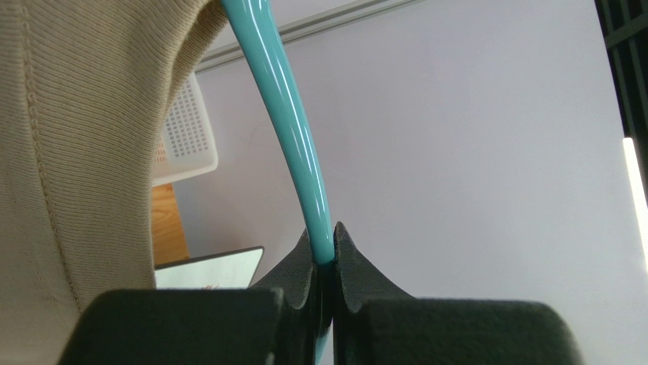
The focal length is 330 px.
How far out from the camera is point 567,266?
0.646 m

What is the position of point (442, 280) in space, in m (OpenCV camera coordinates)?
(0.242, 0.200, 0.696)

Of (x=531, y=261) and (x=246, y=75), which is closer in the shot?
(x=531, y=261)

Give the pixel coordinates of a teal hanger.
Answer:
(293, 129)

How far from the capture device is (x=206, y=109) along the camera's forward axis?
0.785m

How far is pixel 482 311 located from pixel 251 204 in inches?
30.45

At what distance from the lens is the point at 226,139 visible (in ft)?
2.563

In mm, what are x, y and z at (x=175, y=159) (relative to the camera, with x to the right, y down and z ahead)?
(-351, -59, 752)

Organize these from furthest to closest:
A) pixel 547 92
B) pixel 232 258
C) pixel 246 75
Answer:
pixel 246 75 > pixel 547 92 > pixel 232 258

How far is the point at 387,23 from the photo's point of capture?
0.676 metres

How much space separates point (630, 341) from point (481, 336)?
887 millimetres

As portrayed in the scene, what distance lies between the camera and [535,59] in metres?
0.626

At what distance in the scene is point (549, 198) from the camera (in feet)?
2.109

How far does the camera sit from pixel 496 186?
2.163 ft

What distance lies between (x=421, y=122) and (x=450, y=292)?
14.29 inches

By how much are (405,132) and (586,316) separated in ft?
1.691

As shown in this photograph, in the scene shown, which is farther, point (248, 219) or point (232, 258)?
point (248, 219)

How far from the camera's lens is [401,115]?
68.7 cm
